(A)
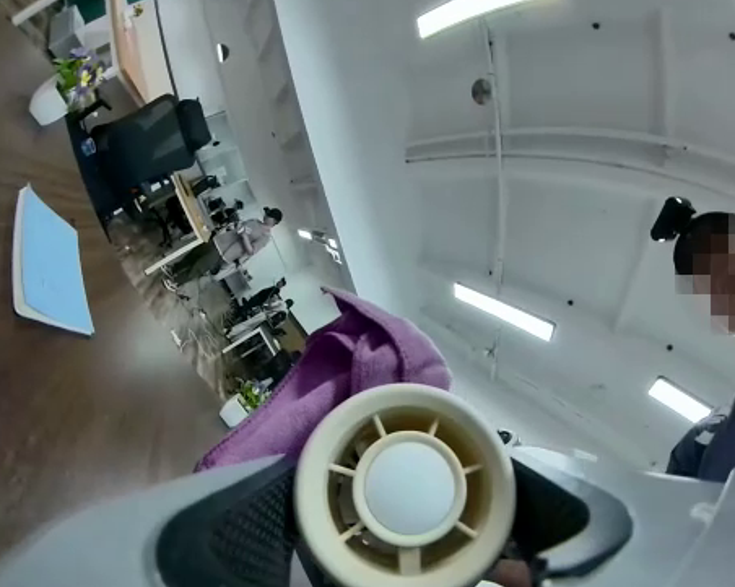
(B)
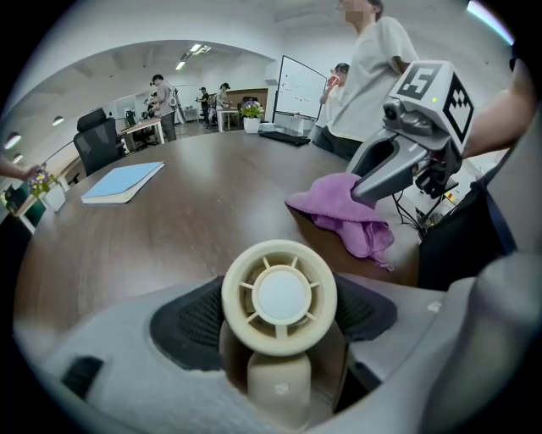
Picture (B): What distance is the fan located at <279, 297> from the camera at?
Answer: 0.07 m.
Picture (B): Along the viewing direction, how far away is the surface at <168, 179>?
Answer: 0.21 m.
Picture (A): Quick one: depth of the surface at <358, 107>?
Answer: 2.58 m.
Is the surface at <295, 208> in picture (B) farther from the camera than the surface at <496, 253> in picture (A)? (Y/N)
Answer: N.
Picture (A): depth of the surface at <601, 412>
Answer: 1.85 m.
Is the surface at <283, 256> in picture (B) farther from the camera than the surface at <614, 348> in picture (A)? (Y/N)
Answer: N.
